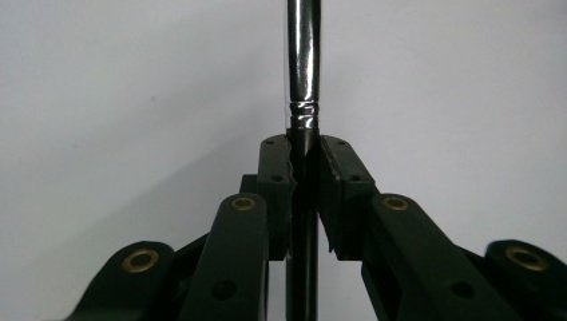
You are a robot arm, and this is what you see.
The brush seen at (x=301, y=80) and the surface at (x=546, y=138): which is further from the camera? surface at (x=546, y=138)
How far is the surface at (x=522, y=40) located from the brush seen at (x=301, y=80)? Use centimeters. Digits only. 24.3
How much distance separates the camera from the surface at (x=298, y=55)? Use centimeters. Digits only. 8.7
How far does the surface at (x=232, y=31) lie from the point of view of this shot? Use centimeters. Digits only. 16.7
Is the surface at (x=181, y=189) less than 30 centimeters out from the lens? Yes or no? yes
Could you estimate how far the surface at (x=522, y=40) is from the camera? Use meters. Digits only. 0.229
